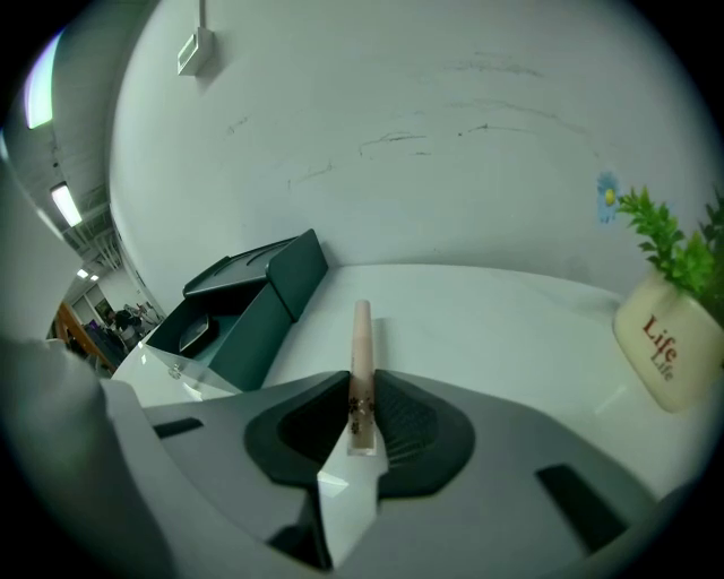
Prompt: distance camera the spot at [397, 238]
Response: Depth: 25.4 centimetres.

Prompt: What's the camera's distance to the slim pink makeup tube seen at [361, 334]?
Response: About 13.4 centimetres.

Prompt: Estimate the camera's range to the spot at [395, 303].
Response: 19.6 centimetres from the camera.

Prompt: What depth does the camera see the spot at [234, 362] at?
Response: Somewhere near 11.8 centimetres.

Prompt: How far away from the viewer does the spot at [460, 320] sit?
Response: Maybe 15.1 centimetres.

